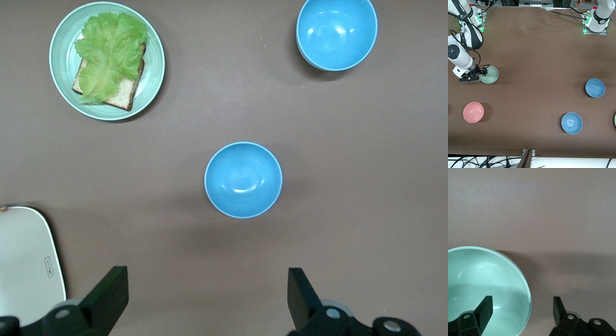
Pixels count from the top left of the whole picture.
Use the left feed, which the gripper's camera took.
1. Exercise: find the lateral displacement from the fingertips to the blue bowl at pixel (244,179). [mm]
Right 43 millimeters
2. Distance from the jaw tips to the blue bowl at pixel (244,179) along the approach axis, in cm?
Approx. 34.9 centimeters
